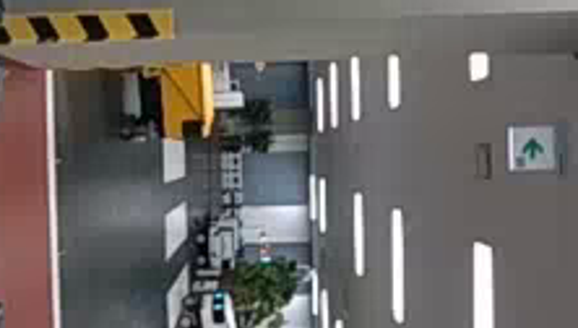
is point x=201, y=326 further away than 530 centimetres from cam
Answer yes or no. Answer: yes
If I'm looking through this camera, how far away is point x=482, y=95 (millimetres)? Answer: 4164 millimetres
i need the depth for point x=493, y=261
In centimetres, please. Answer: 403.7 centimetres
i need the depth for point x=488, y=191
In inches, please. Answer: 161.9 inches
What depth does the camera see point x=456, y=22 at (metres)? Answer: 2.206 metres
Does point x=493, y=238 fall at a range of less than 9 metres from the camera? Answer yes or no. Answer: yes
